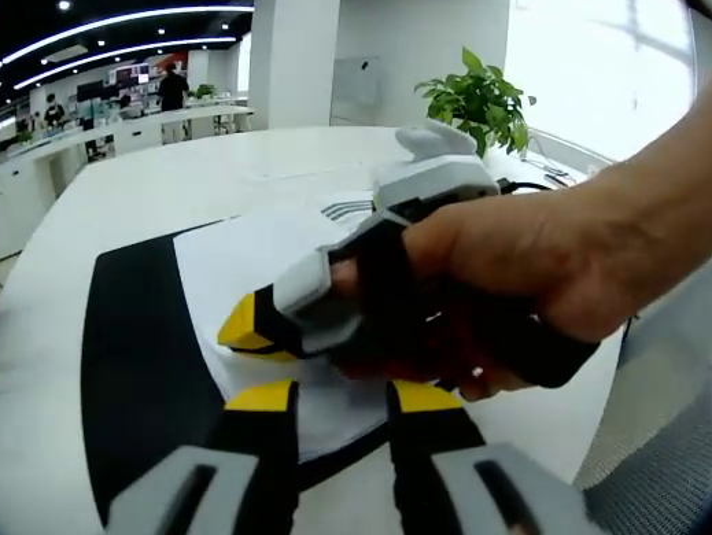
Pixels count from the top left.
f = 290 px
distance camera the spot at (135, 81) 2.777 m
So how far away from us is the spot at (255, 343) in this picture? 0.153 m
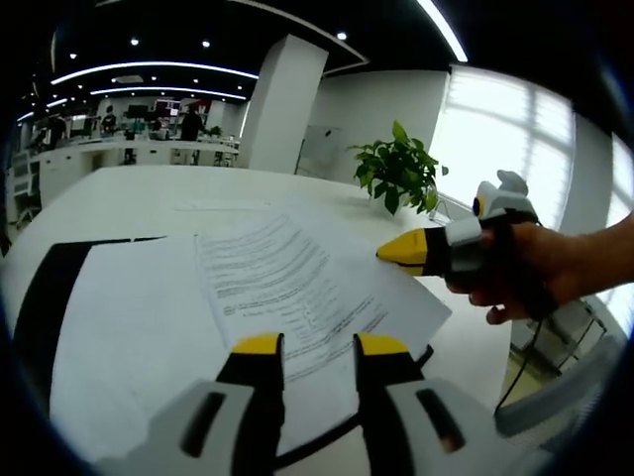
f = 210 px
distance camera the spot at (335, 92) 3.074 m
So how far away from us is the spot at (274, 86) in this picture? 2.132 m
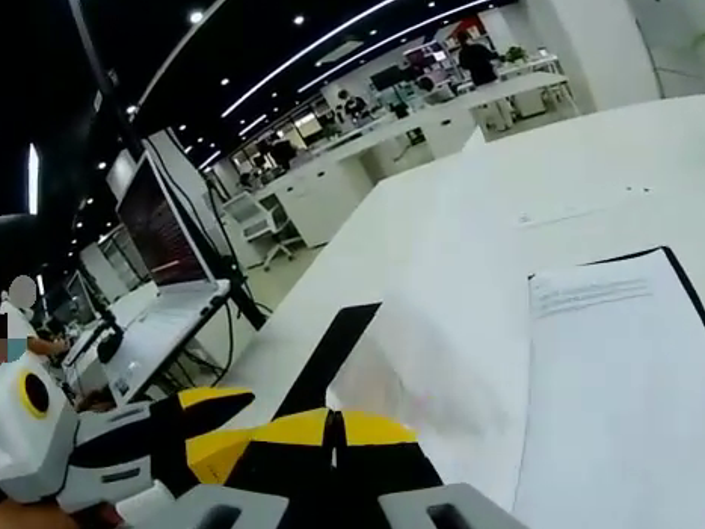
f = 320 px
distance camera the spot at (355, 194) 2.677 m
So how far away from us is the spot at (267, 439) in this picture? 0.079 m
